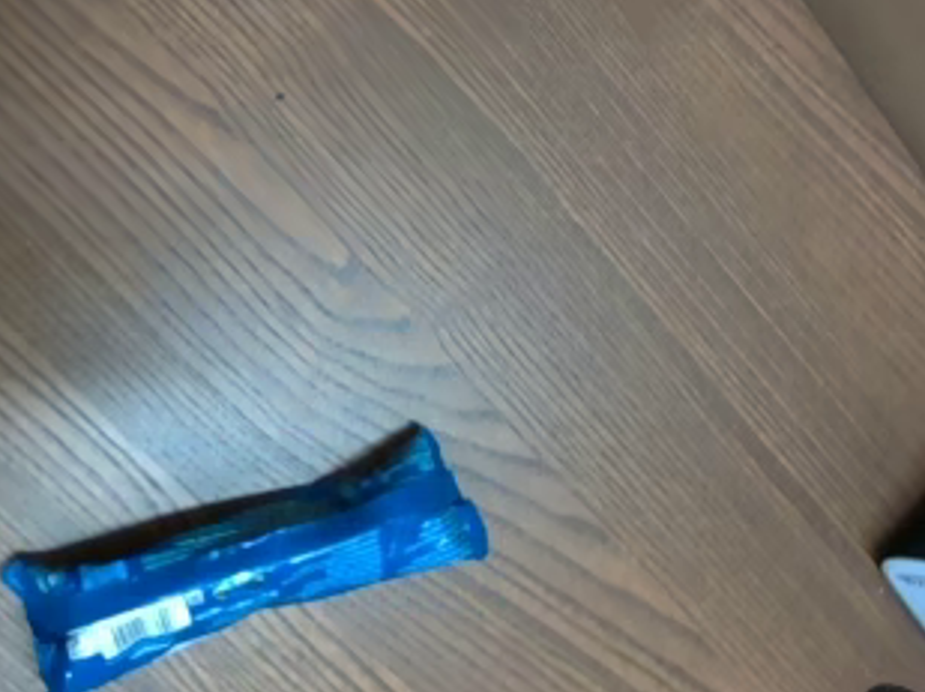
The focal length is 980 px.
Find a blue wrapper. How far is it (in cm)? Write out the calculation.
Pixel: (345, 531)
Edge pixels: (35, 634), (454, 482)
Span in pixels = √((454 − 35)² + (634 − 482)²) = 446 px
True span ≈ 18.1 cm
Distance = focal length × true span / span in pixels = 980 × 18.1 / 446 = 39.8 cm
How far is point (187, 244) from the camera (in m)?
0.402
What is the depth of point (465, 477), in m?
0.447
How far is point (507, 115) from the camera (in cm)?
43.6
